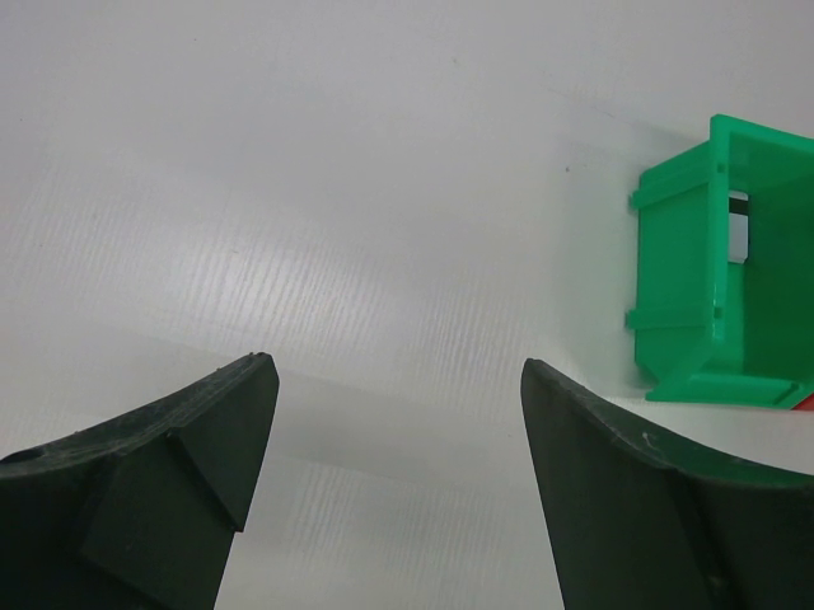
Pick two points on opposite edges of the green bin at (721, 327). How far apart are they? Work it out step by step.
Physical span: about 18.8 cm
Edges: (720, 116), (720, 402)
Span in pixels = 402 - 116 = 286 px
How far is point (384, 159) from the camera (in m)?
0.327
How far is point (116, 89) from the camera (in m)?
0.289
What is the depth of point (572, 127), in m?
0.368
